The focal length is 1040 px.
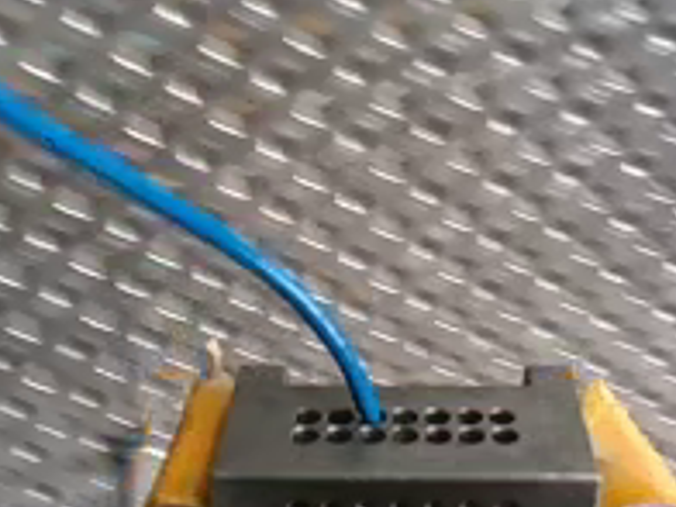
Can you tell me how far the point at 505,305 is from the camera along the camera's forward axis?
313 millimetres

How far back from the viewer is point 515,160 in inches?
10.96

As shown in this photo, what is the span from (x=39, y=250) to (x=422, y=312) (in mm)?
110

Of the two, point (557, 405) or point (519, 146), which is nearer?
point (557, 405)

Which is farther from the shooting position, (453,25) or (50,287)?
(50,287)

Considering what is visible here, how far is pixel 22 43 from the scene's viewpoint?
0.24 metres

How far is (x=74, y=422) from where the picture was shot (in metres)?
0.32

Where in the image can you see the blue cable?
[50,143]

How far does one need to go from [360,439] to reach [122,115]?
0.516 ft

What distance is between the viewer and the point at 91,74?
9.65 inches

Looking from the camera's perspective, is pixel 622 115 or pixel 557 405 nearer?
pixel 557 405

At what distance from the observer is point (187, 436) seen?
0.401 feet

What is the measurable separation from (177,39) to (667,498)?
0.17 m

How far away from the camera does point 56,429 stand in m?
0.32

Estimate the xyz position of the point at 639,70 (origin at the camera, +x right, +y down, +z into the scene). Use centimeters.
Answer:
(7.8, -4.7, 26.7)

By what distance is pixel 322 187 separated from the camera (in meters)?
0.28

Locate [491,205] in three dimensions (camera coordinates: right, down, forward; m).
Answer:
(0.043, -0.013, 0.287)

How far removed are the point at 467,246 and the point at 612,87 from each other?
60mm
